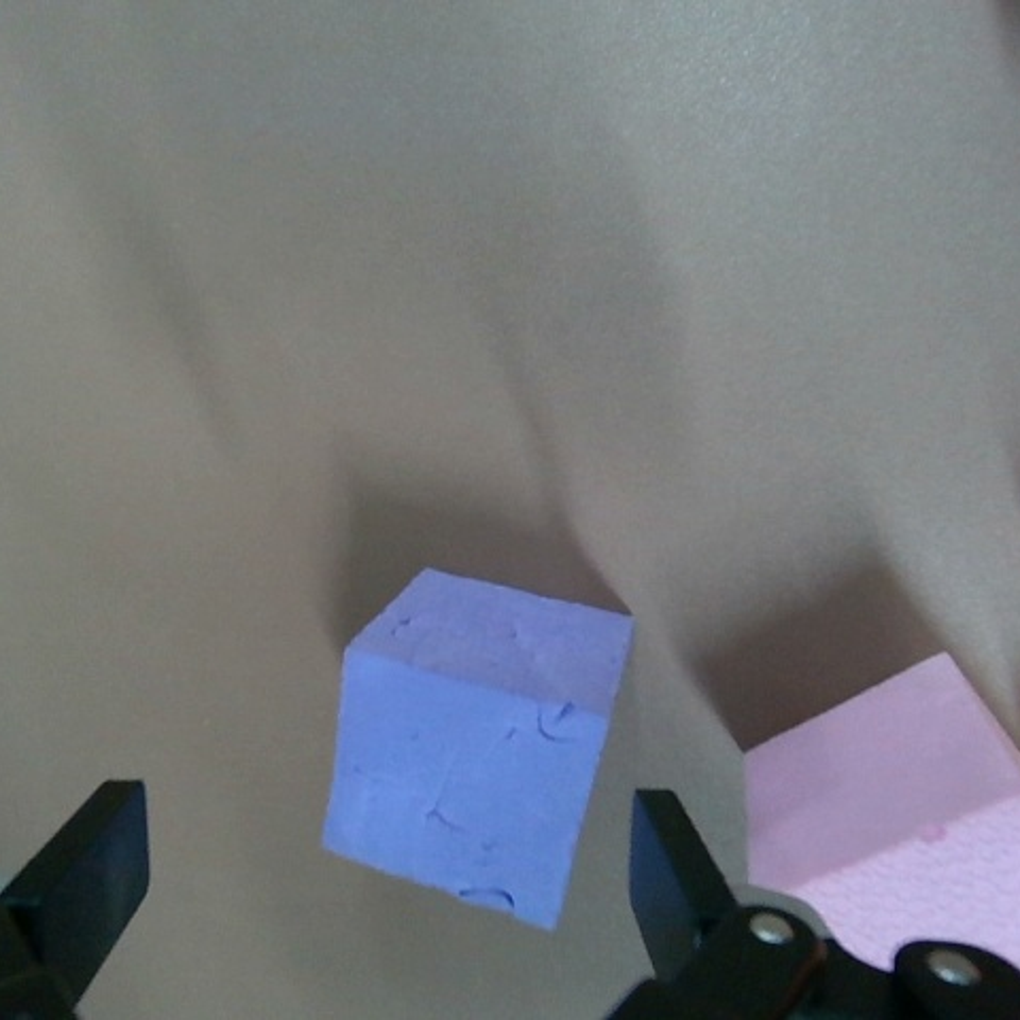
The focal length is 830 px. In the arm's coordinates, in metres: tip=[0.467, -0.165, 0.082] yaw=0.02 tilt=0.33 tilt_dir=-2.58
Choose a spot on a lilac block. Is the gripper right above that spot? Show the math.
Lilac block: pixel (481, 685)
Spot straight below the gripper: (433, 755)
Error right in the image ≈ 0.011 m
Error up in the image ≈ 0.019 m
Image right, in the arm's axes = (cos(yaw), sin(yaw)) = (cos(0.02), sin(0.02)) = (1.000, 0.020)
Image up, in the arm's axes = (-sin(yaw), cos(yaw)) = (-0.020, 1.000)
Move = error right * image right + error up * image up = 0.011 * (1.000, 0.020) + 0.019 * (-0.020, 1.000) = (0.011, 0.019) m
Goal = tip + move = (0.467, -0.165) + (0.011, 0.019) = (0.478, -0.146) m
Distance to move = sqrt(0.011^2 + 0.019^2) = 0.022 m
Lined up (within 0.02 m)? 0.022 >= 0.02, so no
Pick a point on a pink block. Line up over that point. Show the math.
Pink block: pixel (899, 817)
Spot straight below the gripper: (433, 755)
Error right in the image ≈ 0.099 m
Error up in the image ≈ -0.001 m
Image right, in the arm's axes = (cos(yaw), sin(yaw)) = (cos(0.02), sin(0.02)) = (1.000, 0.020)
Image up, in the arm's axes = (-sin(yaw), cos(yaw)) = (-0.020, 1.000)
Move = error right * image right + error up * image up = 0.099 * (1.000, 0.020) + (-0.001) * (-0.020, 1.000) = (0.099, 0.001) m
Goal = tip + move = (0.467, -0.165) + (0.099, 0.001) = (0.566, -0.164) m
Distance to move = sqrt(0.099^2 + 0.001^2) = 0.099 m
Already lined up (within 0.02 m)? 0.099 >= 0.02, so no
